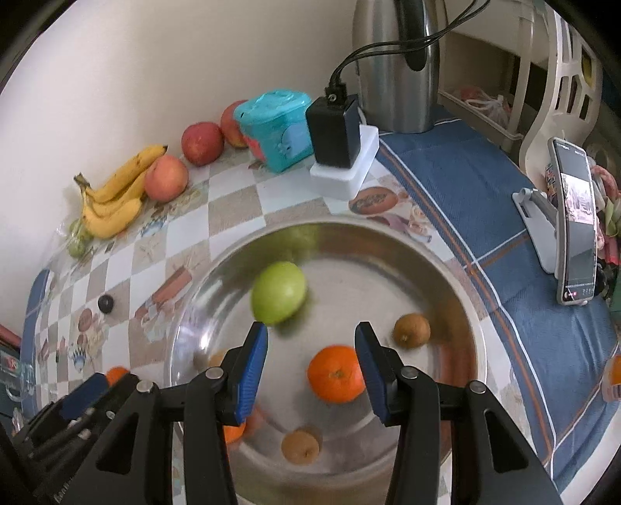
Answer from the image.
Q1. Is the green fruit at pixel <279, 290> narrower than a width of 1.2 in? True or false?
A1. False

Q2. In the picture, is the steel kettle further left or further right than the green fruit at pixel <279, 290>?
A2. Right

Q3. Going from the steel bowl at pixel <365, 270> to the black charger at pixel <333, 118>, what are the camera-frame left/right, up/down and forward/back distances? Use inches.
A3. 1.0 in left, 5.0 in up, 0.8 in back

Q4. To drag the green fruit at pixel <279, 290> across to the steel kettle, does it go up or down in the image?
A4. Up

